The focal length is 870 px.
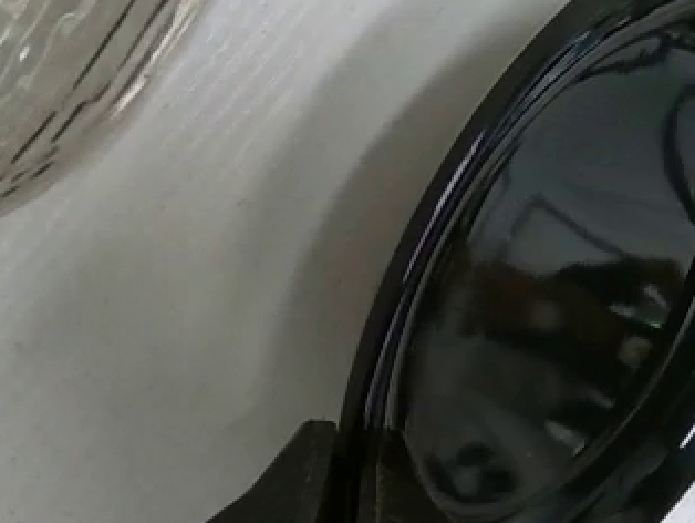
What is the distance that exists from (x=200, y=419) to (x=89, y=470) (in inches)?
0.88

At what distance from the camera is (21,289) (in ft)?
0.49

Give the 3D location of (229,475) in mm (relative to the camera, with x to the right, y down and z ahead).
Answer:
(-24, 43, 173)

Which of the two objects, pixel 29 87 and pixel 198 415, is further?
pixel 198 415

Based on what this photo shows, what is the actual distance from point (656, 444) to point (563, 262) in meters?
0.05

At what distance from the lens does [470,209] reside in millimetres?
159

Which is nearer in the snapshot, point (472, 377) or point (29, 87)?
point (29, 87)

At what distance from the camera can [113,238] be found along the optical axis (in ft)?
0.50

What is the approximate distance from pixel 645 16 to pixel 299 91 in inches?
2.46

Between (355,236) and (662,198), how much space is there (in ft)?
0.22

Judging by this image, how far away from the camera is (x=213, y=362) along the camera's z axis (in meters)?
0.17

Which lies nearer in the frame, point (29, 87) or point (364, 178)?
point (29, 87)

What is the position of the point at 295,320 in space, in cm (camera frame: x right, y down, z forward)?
(-1.0, 1.2, 17.1)

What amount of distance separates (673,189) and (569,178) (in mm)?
28

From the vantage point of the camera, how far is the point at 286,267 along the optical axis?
16.7cm

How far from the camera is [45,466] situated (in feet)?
0.52

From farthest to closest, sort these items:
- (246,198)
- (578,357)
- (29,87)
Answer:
(578,357)
(246,198)
(29,87)

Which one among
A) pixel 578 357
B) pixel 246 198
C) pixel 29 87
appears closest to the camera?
pixel 29 87

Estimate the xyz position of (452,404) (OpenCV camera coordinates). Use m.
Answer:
(0.021, 0.029, 0.171)

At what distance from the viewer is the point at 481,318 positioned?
17.0 centimetres

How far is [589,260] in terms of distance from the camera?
179 mm

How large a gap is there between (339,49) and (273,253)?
3.9cm

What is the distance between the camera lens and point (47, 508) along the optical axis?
0.16 meters
